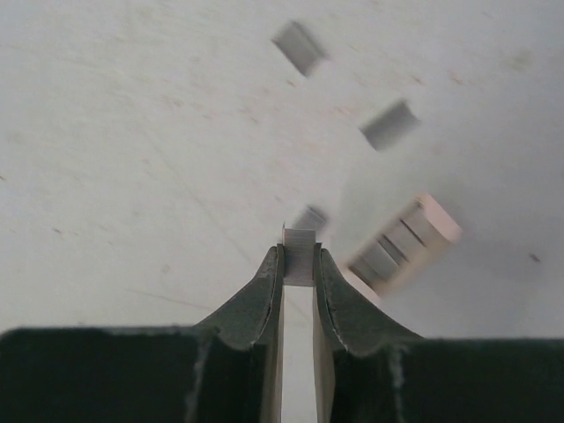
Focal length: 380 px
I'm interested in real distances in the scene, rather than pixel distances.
* **est. distance the spot at pixel x=475, y=311 to the spot at pixel x=149, y=179:** 20.8 cm
* **the spot at pixel x=153, y=263 distance from the spot at pixel x=449, y=55:** 19.0 cm
* **camera-to-spot at pixel x=153, y=263 distance:** 21.7 cm
* **less depth (the spot at pixel x=475, y=311 vs the spot at pixel x=478, y=122):** the spot at pixel x=478, y=122
* **the spot at pixel x=80, y=115 distance from lens:** 19.0 cm
* **depth reading for the spot at pixel x=449, y=55:** 18.0 cm
* **depth of the spot at pixel x=149, y=179:** 20.1 cm
* **sensor-to-spot at pixel x=100, y=301 distance:** 22.5 cm
